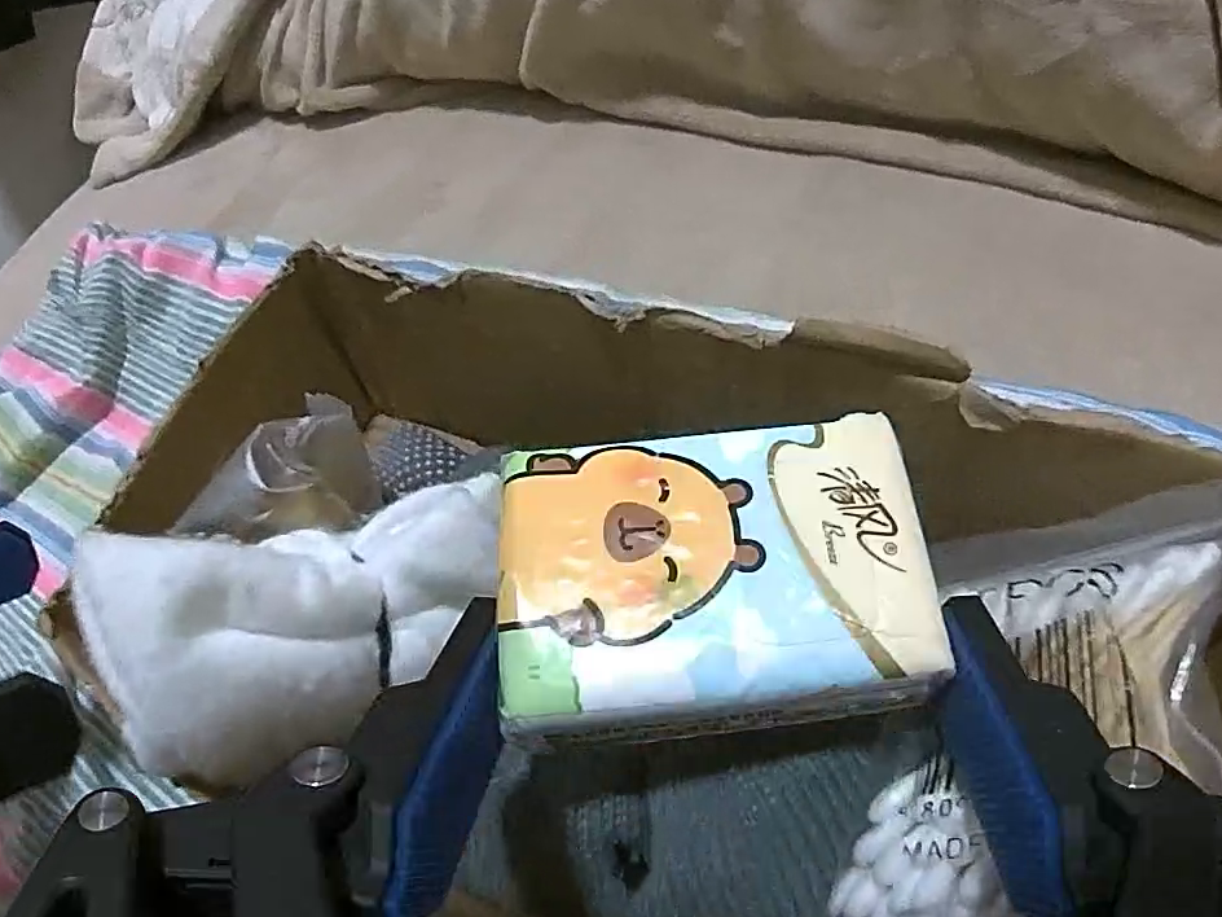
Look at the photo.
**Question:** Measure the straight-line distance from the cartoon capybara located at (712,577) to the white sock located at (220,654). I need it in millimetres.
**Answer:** approx. 79 millimetres

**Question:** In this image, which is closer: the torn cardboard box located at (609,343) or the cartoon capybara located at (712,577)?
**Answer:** the cartoon capybara

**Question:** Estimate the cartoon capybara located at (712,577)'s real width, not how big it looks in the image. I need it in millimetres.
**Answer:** approx. 38 millimetres

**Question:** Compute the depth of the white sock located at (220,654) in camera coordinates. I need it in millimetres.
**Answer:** approx. 102 millimetres

